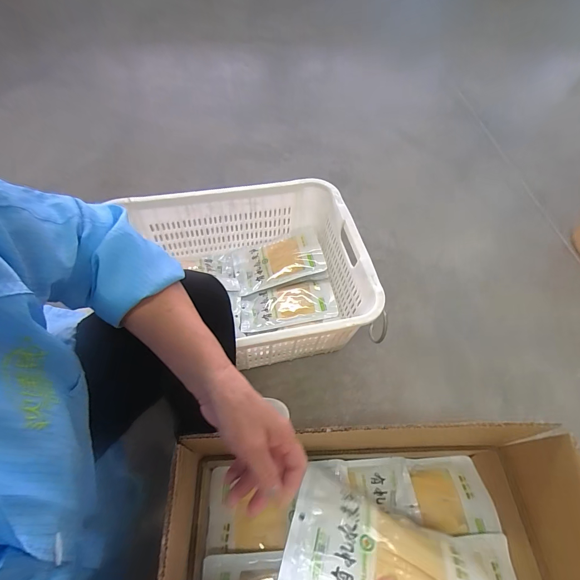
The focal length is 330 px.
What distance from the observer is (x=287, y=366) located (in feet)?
2.682

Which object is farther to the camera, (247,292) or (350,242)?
(247,292)

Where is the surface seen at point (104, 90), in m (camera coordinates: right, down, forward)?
(-0.877, -0.942, 1.555)

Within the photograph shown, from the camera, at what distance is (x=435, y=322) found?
3.087 feet

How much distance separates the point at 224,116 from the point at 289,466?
4.581ft

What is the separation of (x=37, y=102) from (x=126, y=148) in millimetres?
423

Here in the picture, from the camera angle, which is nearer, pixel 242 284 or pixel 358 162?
pixel 242 284

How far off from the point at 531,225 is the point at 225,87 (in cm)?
130.3

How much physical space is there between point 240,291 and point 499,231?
932 millimetres

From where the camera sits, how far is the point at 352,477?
1.916ft

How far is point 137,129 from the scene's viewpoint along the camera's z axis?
1423mm

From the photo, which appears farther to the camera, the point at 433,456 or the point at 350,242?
the point at 350,242

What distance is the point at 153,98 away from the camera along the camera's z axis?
153.7cm

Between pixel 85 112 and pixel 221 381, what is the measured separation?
63.93 inches

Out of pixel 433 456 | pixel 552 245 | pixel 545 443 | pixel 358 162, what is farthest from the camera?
pixel 358 162

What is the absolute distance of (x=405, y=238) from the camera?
3.547 ft

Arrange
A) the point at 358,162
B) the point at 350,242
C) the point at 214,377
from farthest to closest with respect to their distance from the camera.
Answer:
the point at 358,162
the point at 350,242
the point at 214,377

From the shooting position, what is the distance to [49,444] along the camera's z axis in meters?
0.250

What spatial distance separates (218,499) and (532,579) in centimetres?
53.0

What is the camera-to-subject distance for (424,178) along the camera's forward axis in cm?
134.8

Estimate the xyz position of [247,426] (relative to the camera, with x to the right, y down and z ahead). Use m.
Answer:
(-0.038, 0.120, 0.290)

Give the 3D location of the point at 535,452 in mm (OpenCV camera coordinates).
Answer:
(382, 253, 512)

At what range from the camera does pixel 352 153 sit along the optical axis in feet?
4.140
